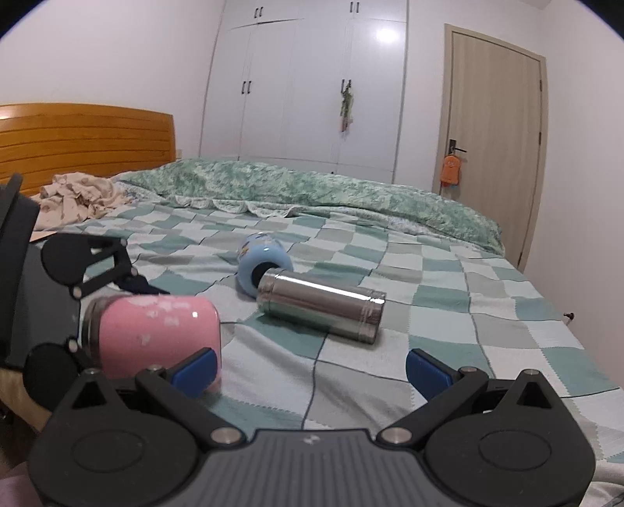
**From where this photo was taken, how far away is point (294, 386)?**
Somewhere near 24.8cm.

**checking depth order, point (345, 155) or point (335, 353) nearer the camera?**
Point (335, 353) is in front.

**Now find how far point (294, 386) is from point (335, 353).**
The distance is about 7.4cm.

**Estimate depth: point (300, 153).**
Maybe 216.8cm.

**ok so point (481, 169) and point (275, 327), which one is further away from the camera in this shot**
I think point (481, 169).

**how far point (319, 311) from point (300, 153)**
Approximately 212.0cm.

